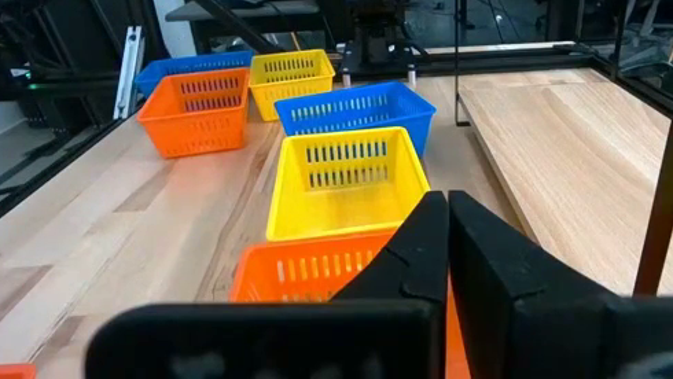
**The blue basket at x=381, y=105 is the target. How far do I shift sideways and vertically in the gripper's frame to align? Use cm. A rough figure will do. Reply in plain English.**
The in-plane displacement from the gripper axis to the blue basket at x=381, y=105 amounts to 4 centimeters to the left and 9 centimeters down.

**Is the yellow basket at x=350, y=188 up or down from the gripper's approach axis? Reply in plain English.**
To aim directly at the yellow basket at x=350, y=188, the end effector must shift, in its own frame, down.

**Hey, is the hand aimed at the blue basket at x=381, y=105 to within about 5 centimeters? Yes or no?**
No

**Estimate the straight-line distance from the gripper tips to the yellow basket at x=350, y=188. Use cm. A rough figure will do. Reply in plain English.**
The Euclidean distance from the gripper fingertips to the yellow basket at x=350, y=188 is 33 centimeters.

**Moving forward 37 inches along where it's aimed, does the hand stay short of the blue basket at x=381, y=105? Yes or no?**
No

